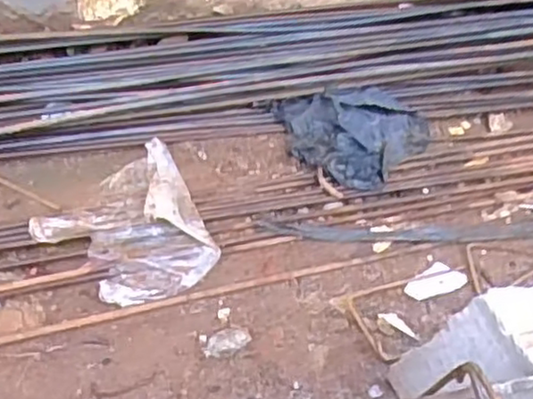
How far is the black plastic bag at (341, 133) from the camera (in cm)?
99.7
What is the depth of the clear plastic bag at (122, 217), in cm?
84.4
